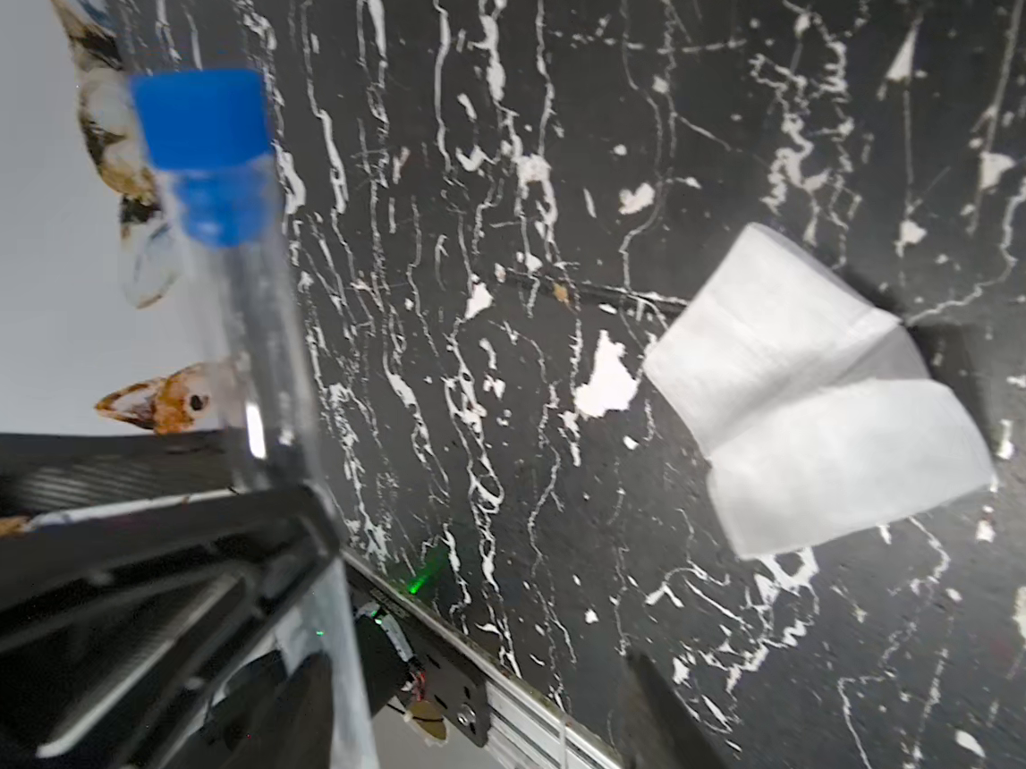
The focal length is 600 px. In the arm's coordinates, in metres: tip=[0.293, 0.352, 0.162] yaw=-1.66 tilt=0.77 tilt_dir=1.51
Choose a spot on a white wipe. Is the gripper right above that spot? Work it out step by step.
White wipe: at (814, 392)
Going straight down, the gripper lands at: (805, 351)
Offset right in the picture ≈ 0.006 m
Offset up in the picture ≈ -0.011 m
Picture right, in the arm's axes = (cos(yaw), sin(yaw)) = (cos(-1.66), sin(-1.66)) = (-0.089, -0.996)
Picture up, in the arm's axes = (-sin(yaw), cos(yaw)) = (0.996, -0.089)
Move = offset right * picture right + offset up * picture up = 0.006 * (-0.089, -0.996) + (-0.011) * (0.996, -0.089) = (-0.011, -0.005) m
Goal = tip + move = (0.293, 0.352) + (-0.011, -0.005) = (0.282, 0.347) m
Distance to move = sqrt((-0.011)^2 + (-0.005)^2) = 0.012 m
Lined up (within 0.02 m)? 0.012 < 0.02, so yes
